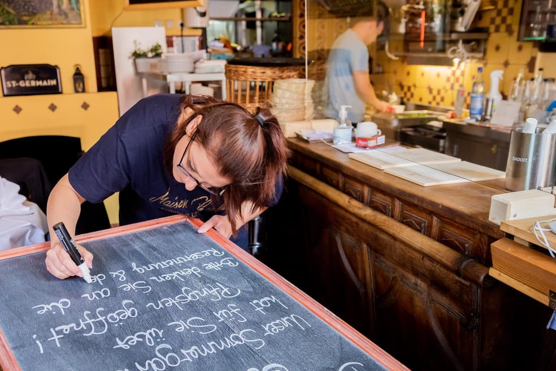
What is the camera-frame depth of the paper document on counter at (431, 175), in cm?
195.7
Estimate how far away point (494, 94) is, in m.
4.078
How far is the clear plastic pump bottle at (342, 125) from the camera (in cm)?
265.6
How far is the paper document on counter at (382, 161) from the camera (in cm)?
224.4
